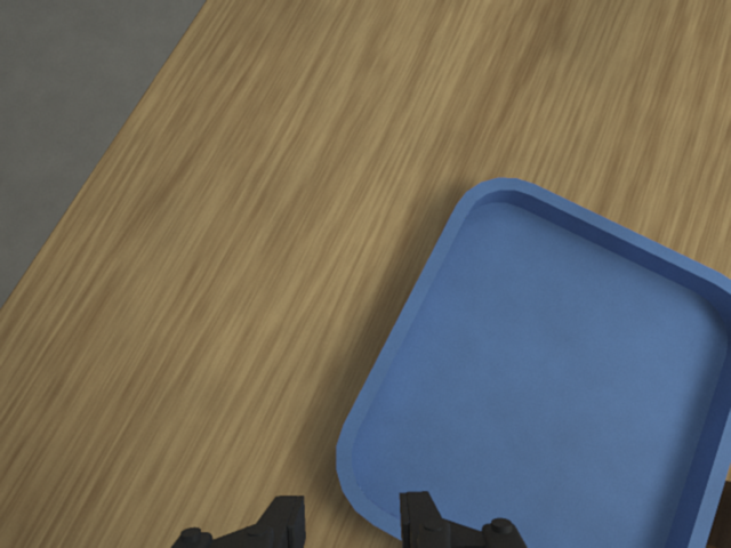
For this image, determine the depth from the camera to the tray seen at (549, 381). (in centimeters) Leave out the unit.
26.8
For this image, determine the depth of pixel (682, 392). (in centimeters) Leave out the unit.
27.0
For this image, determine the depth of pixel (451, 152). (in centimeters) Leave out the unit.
30.5
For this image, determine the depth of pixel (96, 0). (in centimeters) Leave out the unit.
137.8
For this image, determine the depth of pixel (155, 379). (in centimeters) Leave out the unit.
26.3
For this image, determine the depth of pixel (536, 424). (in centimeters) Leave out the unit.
26.2
